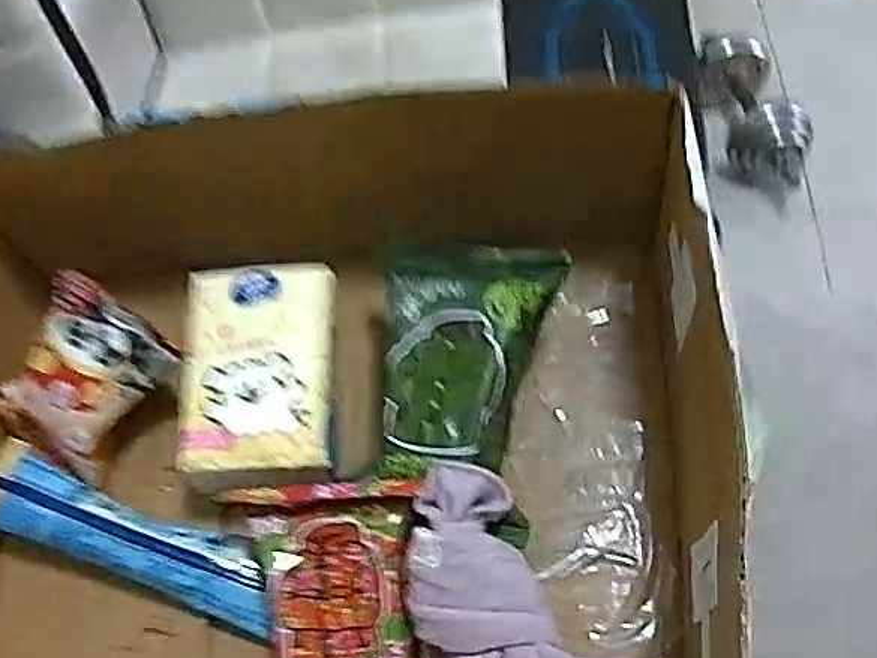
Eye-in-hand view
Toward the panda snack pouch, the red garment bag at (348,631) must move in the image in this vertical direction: up.
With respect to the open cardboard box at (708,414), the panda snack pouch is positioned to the left in the frame.
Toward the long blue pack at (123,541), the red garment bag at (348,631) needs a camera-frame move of 10.3 cm left, 3.2 cm up and 3.0 cm forward.
